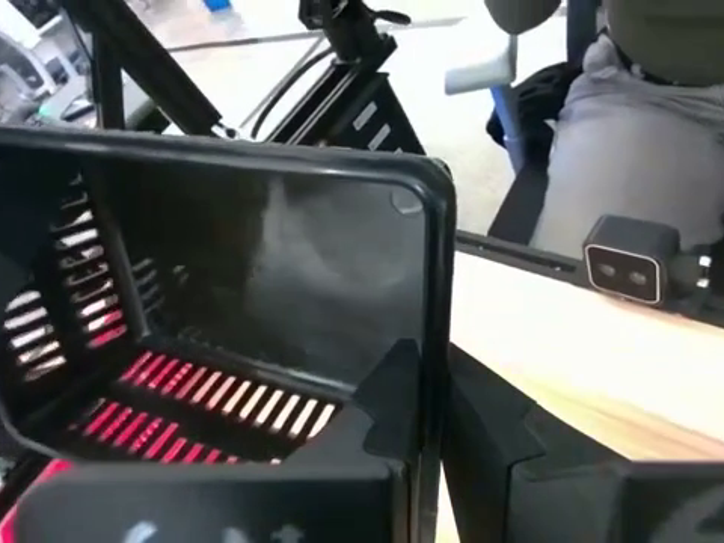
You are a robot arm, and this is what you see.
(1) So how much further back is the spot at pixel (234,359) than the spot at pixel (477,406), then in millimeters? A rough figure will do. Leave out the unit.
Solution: 110
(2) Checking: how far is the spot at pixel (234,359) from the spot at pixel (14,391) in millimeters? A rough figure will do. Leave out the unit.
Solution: 71
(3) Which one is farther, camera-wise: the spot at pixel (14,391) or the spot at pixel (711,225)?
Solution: spot at pixel (711,225)
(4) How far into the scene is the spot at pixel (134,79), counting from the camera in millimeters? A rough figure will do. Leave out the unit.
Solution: 473
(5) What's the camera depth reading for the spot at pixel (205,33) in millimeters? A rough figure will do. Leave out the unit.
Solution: 3797
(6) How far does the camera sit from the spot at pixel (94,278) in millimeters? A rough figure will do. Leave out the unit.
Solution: 184
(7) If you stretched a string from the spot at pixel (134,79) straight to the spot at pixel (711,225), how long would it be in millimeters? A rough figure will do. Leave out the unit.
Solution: 618
